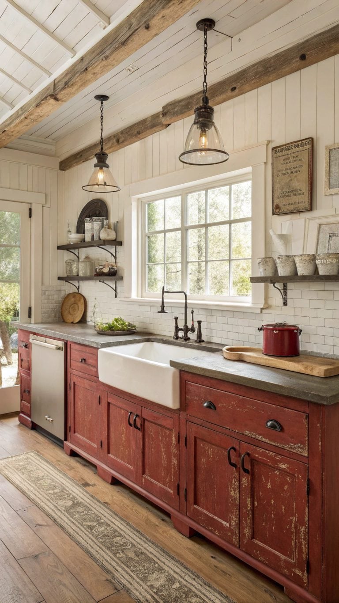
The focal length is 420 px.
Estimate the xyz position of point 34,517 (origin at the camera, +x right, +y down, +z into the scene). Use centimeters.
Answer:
(-86, 137, 268)

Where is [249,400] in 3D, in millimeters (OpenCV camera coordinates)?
(384, 479, 2035)

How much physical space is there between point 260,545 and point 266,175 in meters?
2.13

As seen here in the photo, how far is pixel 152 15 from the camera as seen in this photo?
89.9 inches

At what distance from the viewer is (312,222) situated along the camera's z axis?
2.49 m

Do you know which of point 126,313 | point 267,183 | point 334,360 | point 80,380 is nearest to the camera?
point 334,360

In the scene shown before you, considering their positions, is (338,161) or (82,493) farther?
(82,493)

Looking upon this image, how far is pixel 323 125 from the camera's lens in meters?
2.44

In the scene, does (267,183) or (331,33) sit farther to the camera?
(267,183)

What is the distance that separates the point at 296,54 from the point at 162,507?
285 cm

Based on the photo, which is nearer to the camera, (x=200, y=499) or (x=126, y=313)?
(x=200, y=499)

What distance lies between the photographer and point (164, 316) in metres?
3.66

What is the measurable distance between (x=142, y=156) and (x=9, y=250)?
197cm

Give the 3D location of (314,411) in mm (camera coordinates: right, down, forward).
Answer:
(603, 454, 1750)

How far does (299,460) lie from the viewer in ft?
5.96

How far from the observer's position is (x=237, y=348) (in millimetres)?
2656

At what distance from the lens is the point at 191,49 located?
3.08 metres

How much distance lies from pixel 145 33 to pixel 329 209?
145cm

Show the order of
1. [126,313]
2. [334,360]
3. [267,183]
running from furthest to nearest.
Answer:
[126,313]
[267,183]
[334,360]

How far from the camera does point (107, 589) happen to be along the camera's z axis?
2025 mm

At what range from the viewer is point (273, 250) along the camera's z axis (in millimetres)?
2740

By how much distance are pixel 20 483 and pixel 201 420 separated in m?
1.65

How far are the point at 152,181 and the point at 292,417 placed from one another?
2532 millimetres
